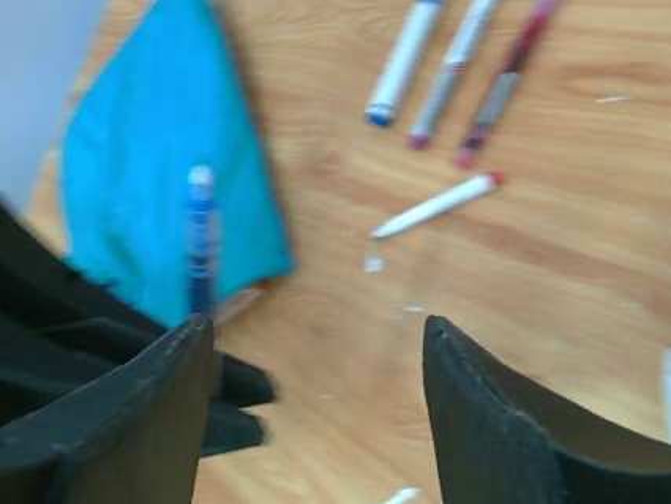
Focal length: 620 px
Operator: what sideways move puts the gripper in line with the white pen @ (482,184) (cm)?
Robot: 9.4 cm to the right
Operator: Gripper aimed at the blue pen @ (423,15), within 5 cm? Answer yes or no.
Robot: no
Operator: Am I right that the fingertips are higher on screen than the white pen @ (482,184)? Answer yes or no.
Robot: no
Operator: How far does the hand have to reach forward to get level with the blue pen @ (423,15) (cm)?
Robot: approx. 27.6 cm
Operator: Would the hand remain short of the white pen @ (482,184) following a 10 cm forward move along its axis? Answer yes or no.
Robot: yes
